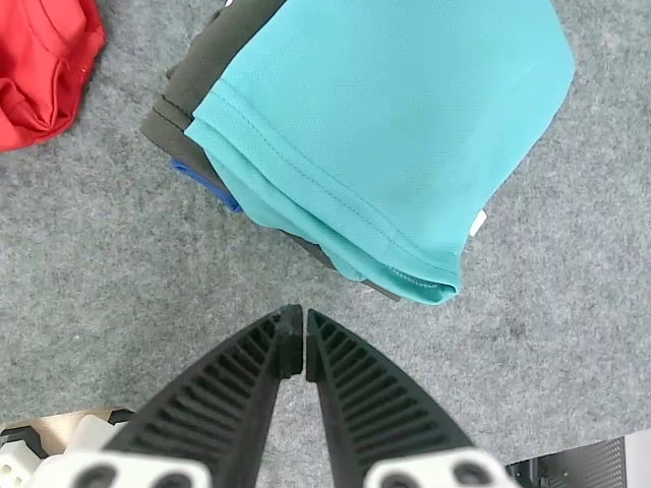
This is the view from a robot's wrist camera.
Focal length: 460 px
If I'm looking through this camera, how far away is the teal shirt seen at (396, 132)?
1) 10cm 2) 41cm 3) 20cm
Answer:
3
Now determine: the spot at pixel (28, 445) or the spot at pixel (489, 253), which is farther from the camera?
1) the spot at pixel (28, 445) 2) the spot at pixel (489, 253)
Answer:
2
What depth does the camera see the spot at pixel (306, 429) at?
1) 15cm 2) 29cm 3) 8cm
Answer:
2
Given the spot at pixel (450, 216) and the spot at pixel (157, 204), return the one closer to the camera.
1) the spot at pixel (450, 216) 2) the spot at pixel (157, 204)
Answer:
1
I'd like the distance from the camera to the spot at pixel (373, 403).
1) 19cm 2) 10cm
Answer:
2
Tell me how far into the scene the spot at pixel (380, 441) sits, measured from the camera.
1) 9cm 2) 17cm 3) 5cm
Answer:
1
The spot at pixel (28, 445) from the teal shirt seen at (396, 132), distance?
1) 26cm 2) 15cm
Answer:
1
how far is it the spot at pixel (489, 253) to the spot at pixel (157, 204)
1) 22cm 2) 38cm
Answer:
1
